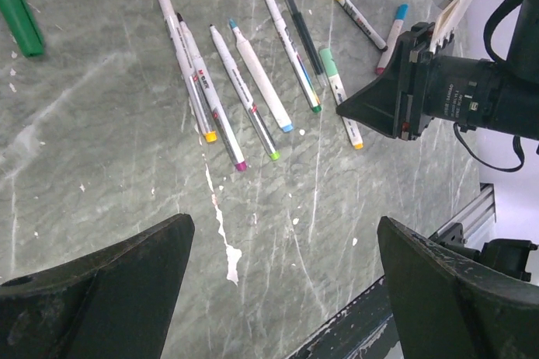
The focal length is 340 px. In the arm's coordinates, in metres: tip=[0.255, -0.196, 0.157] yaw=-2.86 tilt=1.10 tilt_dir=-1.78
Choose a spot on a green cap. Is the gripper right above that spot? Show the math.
Green cap: pixel (26, 19)
Spot straight below the gripper: (159, 204)
Offset right in the image ~ -0.085 m
Offset up in the image ~ 0.112 m
Image right, in the arm's axes = (cos(yaw), sin(yaw)) = (cos(-2.86), sin(-2.86)) = (-0.961, -0.278)
Image up, in the arm's axes = (-sin(yaw), cos(yaw)) = (0.278, -0.961)
Move = offset right * image right + offset up * image up = -0.085 * (-0.961, -0.278) + 0.112 * (0.278, -0.961) = (0.113, -0.084) m
Goal = tip + move = (0.255, -0.196) + (0.113, -0.084) = (0.368, -0.280) m
Length of the move = sqrt(0.113**2 + (-0.084)**2) = 0.141 m
Lined up (within 0.02 m)? 0.141 >= 0.02, so no
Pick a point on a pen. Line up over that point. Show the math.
Pen: pixel (279, 23)
Spot straight below the gripper: (159, 204)
Offset right in the image ~ 0.106 m
Offset up in the image ~ 0.173 m
Image right, in the arm's axes = (cos(yaw), sin(yaw)) = (cos(-2.86), sin(-2.86)) = (-0.961, -0.278)
Image up, in the arm's axes = (-sin(yaw), cos(yaw)) = (0.278, -0.961)
Move = offset right * image right + offset up * image up = 0.106 * (-0.961, -0.278) + 0.173 * (0.278, -0.961) = (-0.054, -0.196) m
Goal = tip + move = (0.255, -0.196) + (-0.054, -0.196) = (0.201, -0.392) m
Length of the move = sqrt((-0.054)**2 + (-0.196)**2) = 0.203 m
Lined up to begin with (within 0.02 m)? 0.203 >= 0.02, so no
